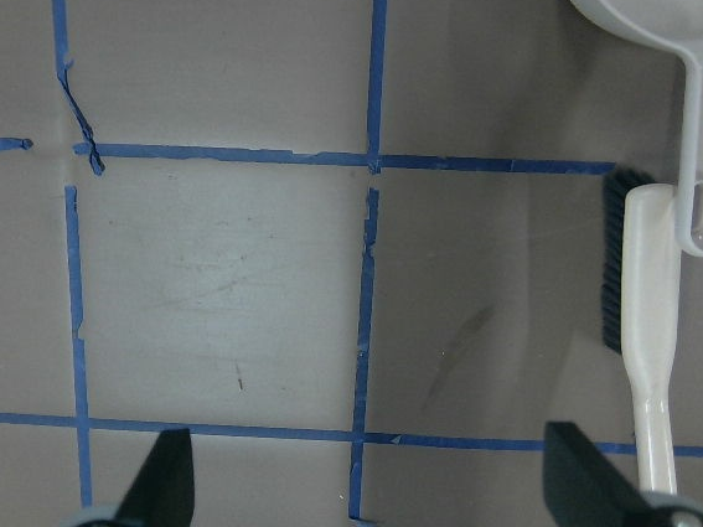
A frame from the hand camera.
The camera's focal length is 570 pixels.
Looking down the gripper's axis, the fingertips are behind the handle at <652, 253> by 24.4 cm.
In the wrist camera view, aligning the jaws with the handle at <652, 253> takes a move of 21.7 cm to the right and 1.5 cm up.
